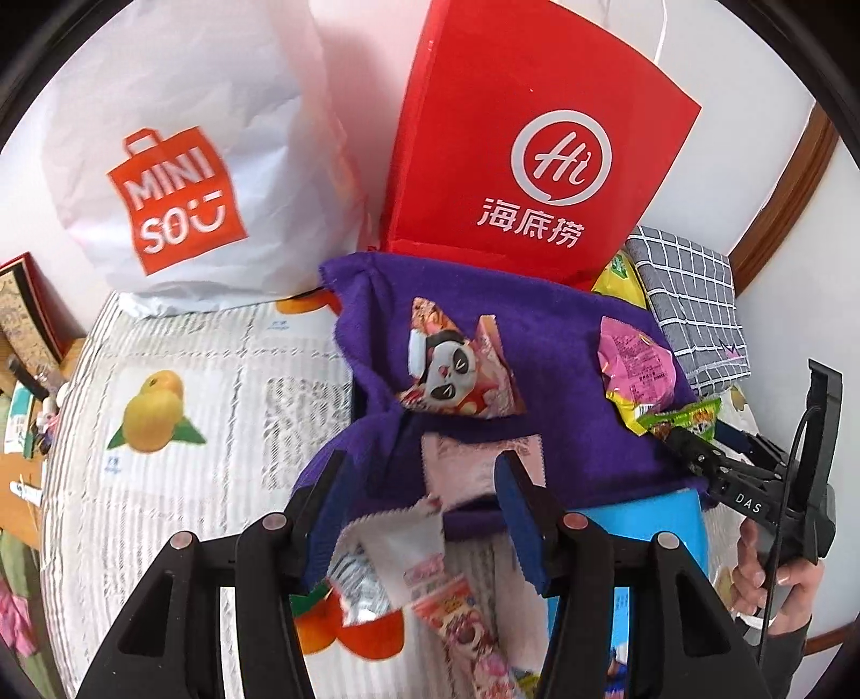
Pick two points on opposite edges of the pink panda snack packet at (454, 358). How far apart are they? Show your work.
Actual size ≈ 6.4 cm
Edges: (408, 352), (509, 367)
Size in the image = √((509 - 408)² + (367 - 352)²) = 102 px
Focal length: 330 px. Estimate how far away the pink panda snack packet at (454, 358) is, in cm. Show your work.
Depth = focal length × actual size / size in the image = 330 × 6.4 / 102 = 20.7 cm
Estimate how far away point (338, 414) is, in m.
0.211
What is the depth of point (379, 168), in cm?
28.4
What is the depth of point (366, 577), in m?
0.126
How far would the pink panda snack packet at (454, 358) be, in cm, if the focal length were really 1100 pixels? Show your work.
Depth = focal length × actual size / size in the image = 1100 × 6.4 / 102 = 69.0 cm
